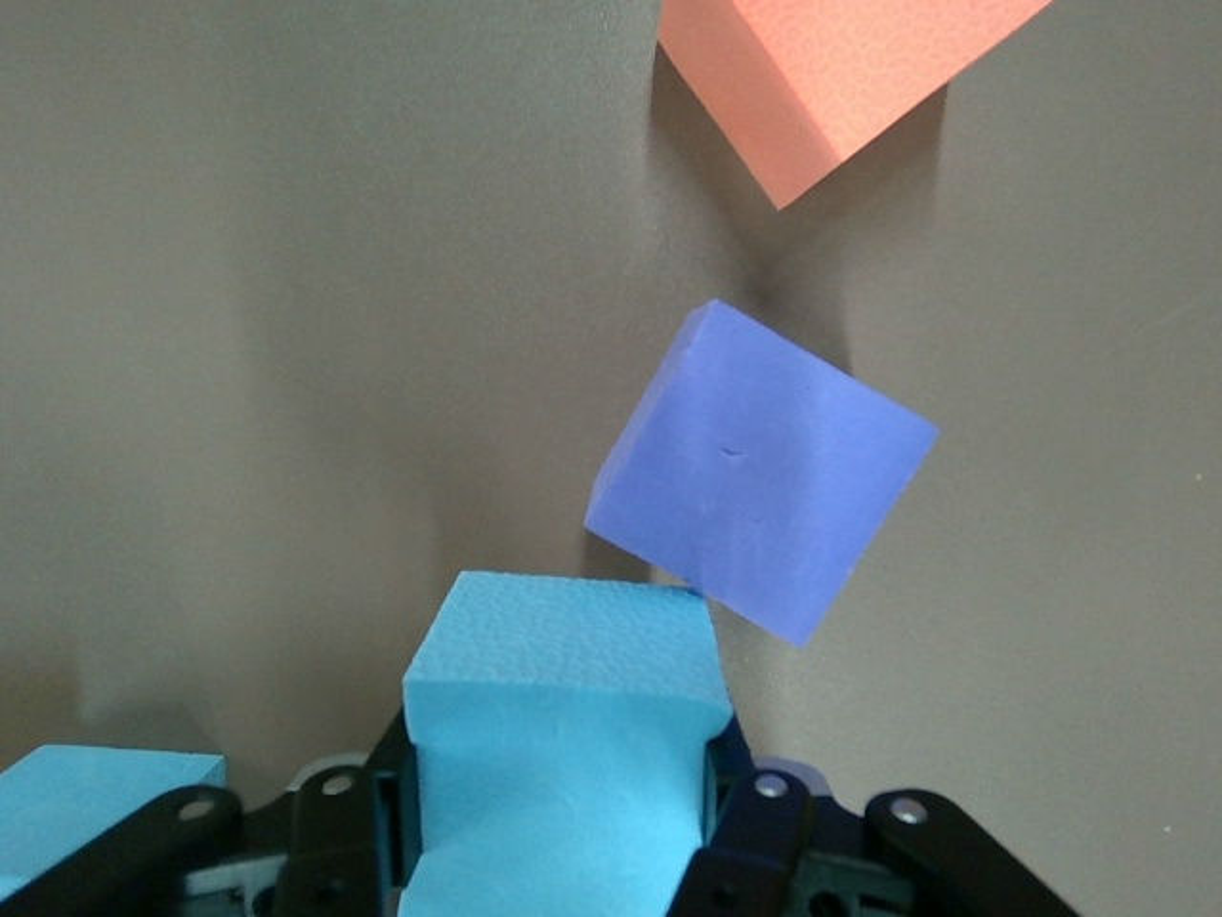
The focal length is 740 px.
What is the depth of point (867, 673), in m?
0.240
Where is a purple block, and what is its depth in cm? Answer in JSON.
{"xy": [757, 467], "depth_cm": 16.9}
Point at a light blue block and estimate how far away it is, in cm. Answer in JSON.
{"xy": [566, 698], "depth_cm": 12.9}
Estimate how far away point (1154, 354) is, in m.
0.223
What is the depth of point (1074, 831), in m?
0.249
